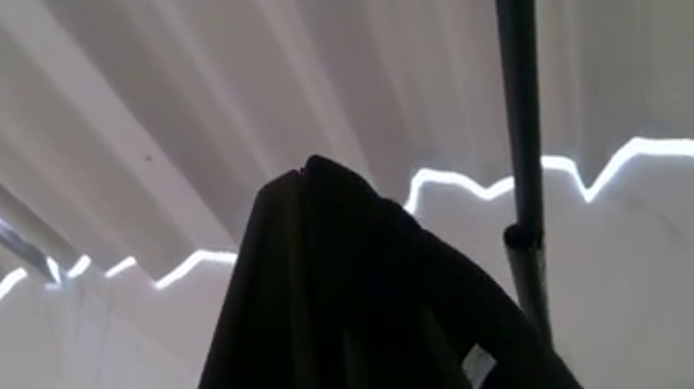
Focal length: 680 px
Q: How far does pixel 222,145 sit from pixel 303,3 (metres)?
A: 0.393
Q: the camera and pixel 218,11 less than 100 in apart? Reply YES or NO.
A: YES
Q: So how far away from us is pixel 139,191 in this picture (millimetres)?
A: 1520
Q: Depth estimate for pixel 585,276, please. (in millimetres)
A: 1309
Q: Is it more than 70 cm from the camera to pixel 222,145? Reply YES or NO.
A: YES
